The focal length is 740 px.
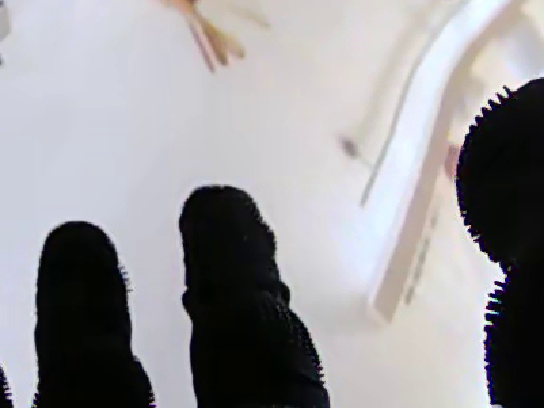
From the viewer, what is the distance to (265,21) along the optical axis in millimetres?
723

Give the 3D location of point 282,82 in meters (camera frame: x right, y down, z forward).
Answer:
(0.009, -0.118, 0.717)

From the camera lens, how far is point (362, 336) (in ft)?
2.257

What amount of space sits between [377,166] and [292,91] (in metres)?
0.114

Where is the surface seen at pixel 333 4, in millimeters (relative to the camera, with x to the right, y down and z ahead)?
(63, -210, 784)

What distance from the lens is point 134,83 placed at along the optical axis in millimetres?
614

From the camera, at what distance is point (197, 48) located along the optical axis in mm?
666

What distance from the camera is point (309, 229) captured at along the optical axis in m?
0.684

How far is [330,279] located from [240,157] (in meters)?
0.132

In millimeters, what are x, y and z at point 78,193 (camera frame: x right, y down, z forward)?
(-148, -8, 556)

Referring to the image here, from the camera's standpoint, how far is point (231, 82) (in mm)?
680

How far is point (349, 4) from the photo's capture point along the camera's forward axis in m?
0.798

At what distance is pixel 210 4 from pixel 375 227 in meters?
0.261

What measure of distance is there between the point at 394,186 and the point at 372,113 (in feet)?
0.251

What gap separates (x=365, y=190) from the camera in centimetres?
73.9

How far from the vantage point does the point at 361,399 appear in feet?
2.191
